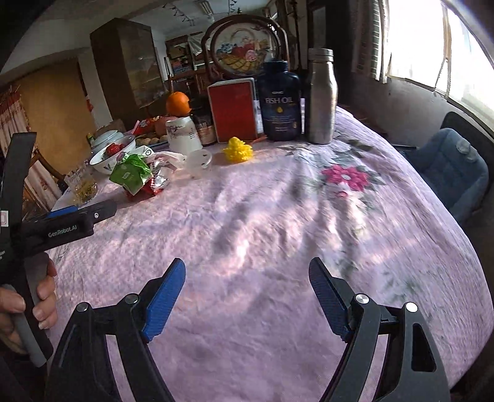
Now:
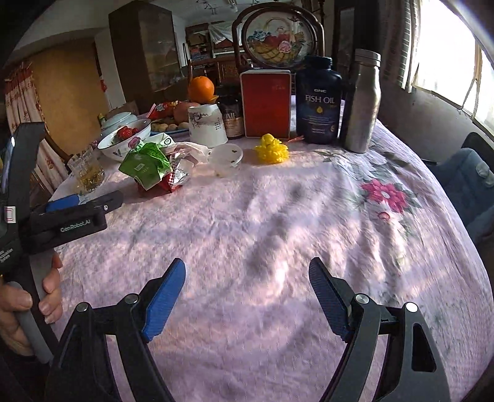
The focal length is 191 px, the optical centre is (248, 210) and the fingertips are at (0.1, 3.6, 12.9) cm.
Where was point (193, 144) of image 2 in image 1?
[170, 153]
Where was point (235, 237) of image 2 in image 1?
[205, 224]
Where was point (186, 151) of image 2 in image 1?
[164, 159]
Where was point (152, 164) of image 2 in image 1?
[136, 172]
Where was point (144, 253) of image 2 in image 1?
[133, 245]
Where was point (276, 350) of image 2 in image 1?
[238, 314]
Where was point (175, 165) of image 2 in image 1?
[156, 172]
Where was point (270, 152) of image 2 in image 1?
[236, 153]
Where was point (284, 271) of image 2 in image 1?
[245, 247]
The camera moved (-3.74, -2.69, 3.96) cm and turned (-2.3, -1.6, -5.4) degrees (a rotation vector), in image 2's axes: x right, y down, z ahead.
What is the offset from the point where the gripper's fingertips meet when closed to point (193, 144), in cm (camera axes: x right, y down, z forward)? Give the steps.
Match in image 1: (170, 153)
Lens distortion: too large to triangulate
Depth ≈ 27.0 cm
Right of the camera ≈ -8.3 cm
Down from the camera ≈ -10.0 cm
Offset = (right, down, depth) - fingertips = (-8.3, -10.0, 27.0) - (0.1, 3.6, 12.9) = (-8.4, -13.6, 14.1) cm
Between the fingers? no
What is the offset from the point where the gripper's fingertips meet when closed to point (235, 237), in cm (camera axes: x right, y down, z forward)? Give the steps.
Match in image 1: (205, 224)
Lens distortion: small
Without the rotation = (205, 224) rotated by (2.3, 1.6, 5.4) degrees = (210, 212)
Disparity in x = 210 - 235 = -25 px
Pixels from centre = 210 - 248 = -38 px
Depth = (focal length * move right - pixels from centre * move ahead) / disparity = (191 * (-3.74) - (-38) * 3.96) / (-25) = (-714.34 - (-150.48)) / (-25) = -563.86 / (-25) = 22.6 cm
Right of the camera = (x - centre x) * depth / focal length = (235 - 248) * 22.6 / 191 = -1.5 cm
Down from the camera = (y - centre y) * depth / focal length = (237 - 210) * 22.6 / 191 = 3.2 cm
Offset = (right, down, depth) - fingertips = (-1.5, 3.2, 22.6) - (0.1, 3.6, 12.9) = (-1.6, -0.4, 9.7) cm
Between the fingers? no
